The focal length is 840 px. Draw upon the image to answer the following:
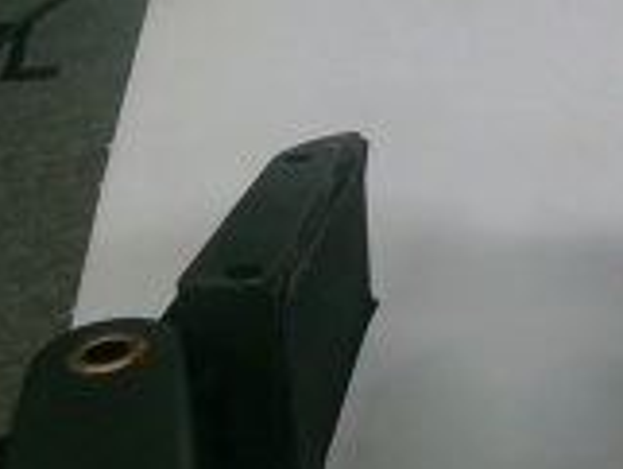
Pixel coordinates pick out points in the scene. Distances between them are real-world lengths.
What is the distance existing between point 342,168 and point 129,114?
73mm

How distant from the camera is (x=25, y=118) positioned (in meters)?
1.013

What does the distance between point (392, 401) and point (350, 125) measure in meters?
0.049

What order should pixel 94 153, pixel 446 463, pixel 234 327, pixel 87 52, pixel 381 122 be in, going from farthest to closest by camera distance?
pixel 87 52 → pixel 94 153 → pixel 381 122 → pixel 446 463 → pixel 234 327

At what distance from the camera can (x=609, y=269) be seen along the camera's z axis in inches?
4.76

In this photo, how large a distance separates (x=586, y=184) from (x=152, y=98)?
0.250 ft

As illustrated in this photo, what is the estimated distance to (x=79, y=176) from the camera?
0.958 meters

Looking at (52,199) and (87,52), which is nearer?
(52,199)

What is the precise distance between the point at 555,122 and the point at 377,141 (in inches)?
1.19

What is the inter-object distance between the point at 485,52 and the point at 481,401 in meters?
0.064

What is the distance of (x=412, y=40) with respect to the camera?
151mm

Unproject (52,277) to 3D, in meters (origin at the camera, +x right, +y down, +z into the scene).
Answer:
(-0.244, 0.038, 0.900)

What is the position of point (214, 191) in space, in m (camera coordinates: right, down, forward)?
(-0.015, -0.007, 0.141)

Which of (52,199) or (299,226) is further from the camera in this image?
(52,199)

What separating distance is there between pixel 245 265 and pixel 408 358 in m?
0.053

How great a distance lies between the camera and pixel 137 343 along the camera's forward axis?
0.071m

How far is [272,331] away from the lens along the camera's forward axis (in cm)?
7.0

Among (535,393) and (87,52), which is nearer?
(535,393)

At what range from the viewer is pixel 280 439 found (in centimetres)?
7.4

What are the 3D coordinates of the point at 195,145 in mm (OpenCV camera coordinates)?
(-18, -15, 147)

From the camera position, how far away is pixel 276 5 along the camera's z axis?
161 millimetres

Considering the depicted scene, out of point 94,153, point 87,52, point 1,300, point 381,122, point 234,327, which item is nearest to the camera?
point 234,327

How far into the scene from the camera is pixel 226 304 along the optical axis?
70 mm
